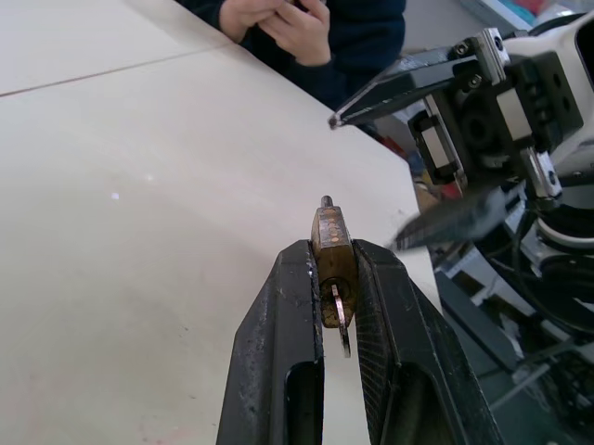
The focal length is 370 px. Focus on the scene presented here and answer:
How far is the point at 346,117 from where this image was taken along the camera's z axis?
11.0 cm

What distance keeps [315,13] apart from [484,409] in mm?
590

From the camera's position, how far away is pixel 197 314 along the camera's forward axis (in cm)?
19.3

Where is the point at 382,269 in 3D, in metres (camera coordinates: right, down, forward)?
(0.018, 0.010, 0.079)

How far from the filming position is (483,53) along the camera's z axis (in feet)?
0.480

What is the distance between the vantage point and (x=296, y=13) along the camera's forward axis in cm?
51.6

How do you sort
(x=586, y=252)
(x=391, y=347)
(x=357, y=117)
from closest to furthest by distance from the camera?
(x=391, y=347)
(x=357, y=117)
(x=586, y=252)

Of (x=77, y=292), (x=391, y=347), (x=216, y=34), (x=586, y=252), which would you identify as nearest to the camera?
(x=391, y=347)

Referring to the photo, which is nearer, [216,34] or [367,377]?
[367,377]

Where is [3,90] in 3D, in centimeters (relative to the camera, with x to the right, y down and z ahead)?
(-19.2, -8.8, 23.6)

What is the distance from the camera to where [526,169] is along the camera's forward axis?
148 millimetres

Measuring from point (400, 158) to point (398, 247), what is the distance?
574 mm

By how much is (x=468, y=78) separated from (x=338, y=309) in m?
0.117

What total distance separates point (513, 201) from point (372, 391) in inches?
5.13

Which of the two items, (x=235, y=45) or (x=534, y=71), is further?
(x=235, y=45)

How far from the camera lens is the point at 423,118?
175 millimetres

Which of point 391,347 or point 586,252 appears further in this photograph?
point 586,252

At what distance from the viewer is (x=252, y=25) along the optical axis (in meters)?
0.559

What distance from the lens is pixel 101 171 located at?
0.764 feet

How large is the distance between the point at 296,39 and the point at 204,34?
0.135 metres

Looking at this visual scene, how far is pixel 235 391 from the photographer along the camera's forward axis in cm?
5.8

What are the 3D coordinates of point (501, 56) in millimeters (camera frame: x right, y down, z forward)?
(82, -68, 146)

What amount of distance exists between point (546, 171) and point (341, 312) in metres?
0.116
